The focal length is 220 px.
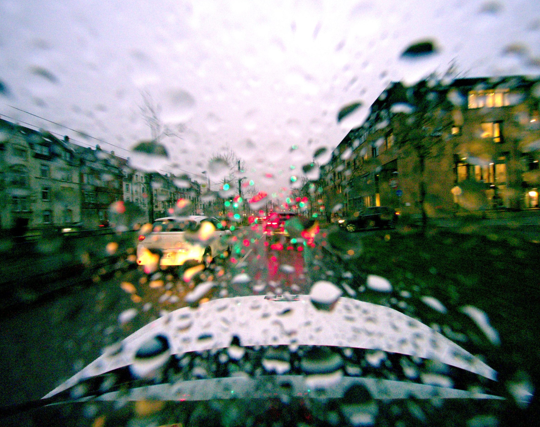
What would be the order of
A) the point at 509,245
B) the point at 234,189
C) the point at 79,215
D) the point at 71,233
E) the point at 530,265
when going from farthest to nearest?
the point at 79,215
the point at 234,189
the point at 509,245
the point at 71,233
the point at 530,265

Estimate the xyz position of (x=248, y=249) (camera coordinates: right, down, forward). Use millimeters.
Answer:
(-904, 1481, 9270)

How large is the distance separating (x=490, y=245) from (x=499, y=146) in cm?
2430

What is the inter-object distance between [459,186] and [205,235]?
1243 inches

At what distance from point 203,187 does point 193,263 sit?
39.7 feet

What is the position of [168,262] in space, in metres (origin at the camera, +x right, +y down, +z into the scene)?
(-2.25, 1.07, 4.97)

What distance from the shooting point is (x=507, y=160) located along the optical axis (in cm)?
2173

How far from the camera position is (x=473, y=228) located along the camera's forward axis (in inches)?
418

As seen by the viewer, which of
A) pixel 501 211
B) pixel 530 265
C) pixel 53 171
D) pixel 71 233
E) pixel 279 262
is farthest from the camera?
pixel 53 171

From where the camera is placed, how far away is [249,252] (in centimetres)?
882

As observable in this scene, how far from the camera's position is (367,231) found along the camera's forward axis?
13310 mm

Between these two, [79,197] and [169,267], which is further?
[79,197]

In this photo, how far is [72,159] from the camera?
4059 centimetres

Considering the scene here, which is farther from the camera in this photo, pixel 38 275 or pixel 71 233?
pixel 71 233

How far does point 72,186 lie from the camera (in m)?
40.6

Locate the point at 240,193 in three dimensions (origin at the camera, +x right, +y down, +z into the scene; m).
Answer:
(-4.58, -3.01, 33.97)

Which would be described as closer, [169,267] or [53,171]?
[169,267]

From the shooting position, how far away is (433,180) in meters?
21.9

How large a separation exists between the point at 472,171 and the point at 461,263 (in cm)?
3085

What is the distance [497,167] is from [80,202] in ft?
235

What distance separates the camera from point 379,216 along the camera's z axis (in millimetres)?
11109

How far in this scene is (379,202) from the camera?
36.5 feet

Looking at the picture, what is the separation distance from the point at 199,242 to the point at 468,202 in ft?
107
